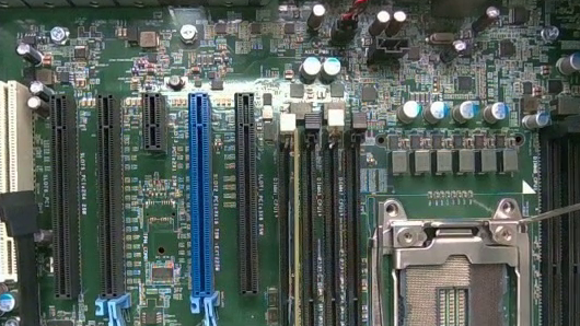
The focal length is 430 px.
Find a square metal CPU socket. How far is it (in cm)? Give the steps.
Position in the image: (457, 294)
Edge pixels: (371, 306), (530, 306)
Apparent size = 530 − 371 = 159 px
Real size ≈ 7.6 cm
Depth = focal length × real size ÷ apparent size = 430 × 7.6 ÷ 159 = 20.6 cm
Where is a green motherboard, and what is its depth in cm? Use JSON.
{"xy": [166, 218], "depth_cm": 19.8}
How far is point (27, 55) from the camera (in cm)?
18.6
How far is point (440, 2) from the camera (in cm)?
19.2
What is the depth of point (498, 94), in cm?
20.3
